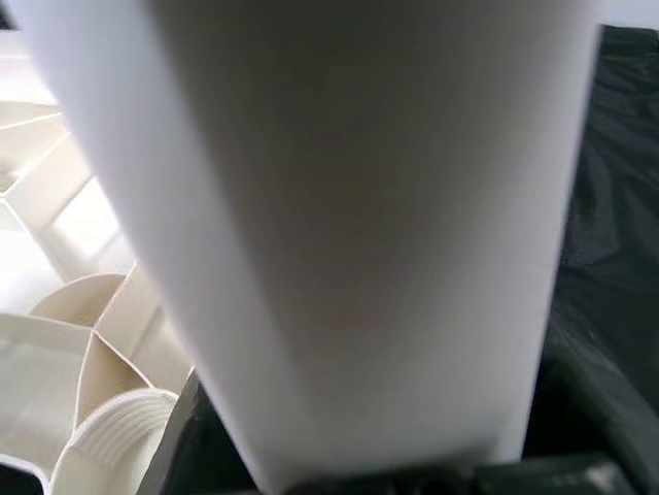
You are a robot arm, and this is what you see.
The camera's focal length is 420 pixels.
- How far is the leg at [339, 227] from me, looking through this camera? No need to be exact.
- ~5 centimeters
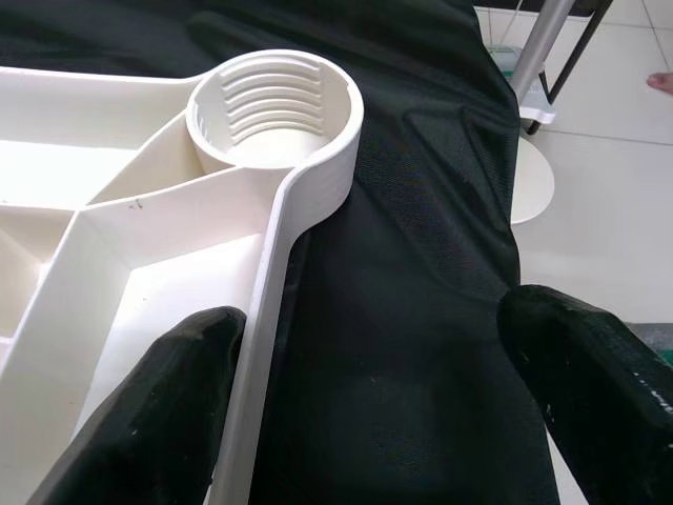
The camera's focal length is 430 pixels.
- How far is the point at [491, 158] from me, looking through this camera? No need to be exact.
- ~19 centimeters
